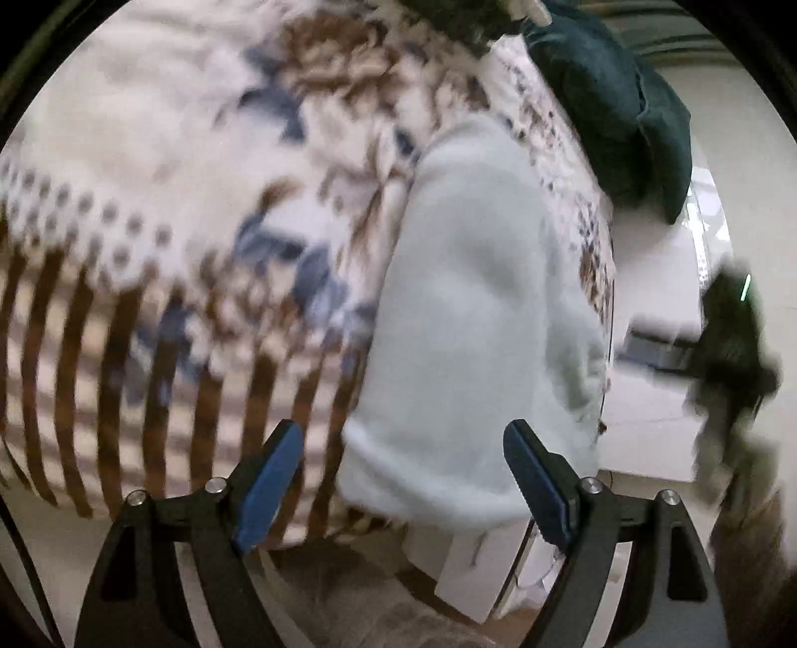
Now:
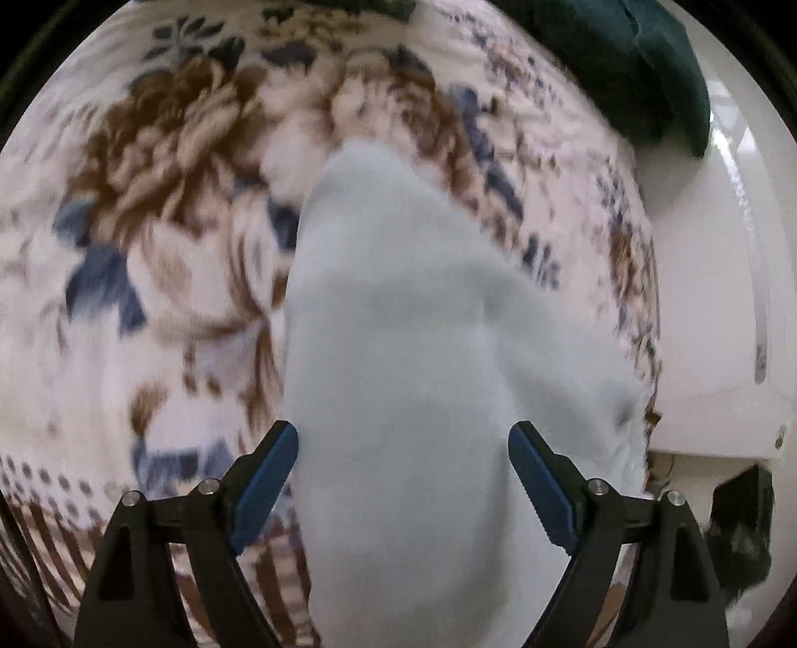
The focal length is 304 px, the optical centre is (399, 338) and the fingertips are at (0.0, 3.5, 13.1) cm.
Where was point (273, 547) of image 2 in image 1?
[325, 367]
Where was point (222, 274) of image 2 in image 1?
[364, 146]
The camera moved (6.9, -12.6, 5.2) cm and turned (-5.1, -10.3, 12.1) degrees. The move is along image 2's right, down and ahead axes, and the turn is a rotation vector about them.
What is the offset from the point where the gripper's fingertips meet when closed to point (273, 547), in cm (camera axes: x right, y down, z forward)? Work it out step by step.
Same point in image 1: (325, 367)
Lens distortion: too large to triangulate
Estimated depth ≈ 14.6 cm
Right of the camera ≈ -8.0 cm
Down from the camera ≈ 13.1 cm
From the fingertips = (right, down, depth) - fingertips = (-8.0, 13.1, 14.6) - (0.0, 3.5, 13.1) = (-8.0, 9.6, 1.5) cm
Would closing now pinch that exact spot? no
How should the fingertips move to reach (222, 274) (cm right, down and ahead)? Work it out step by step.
Same point in image 1: (364, 146)
Lens distortion: too large to triangulate
Estimated depth ≈ 14.0 cm
Right of the camera ≈ -9.4 cm
Down from the camera ≈ -3.4 cm
From the fingertips = (right, down, depth) - fingertips = (-9.4, -3.4, 14.0) - (0.0, 3.5, 13.1) = (-9.4, -6.9, 0.9) cm
Would closing now pinch that exact spot? no
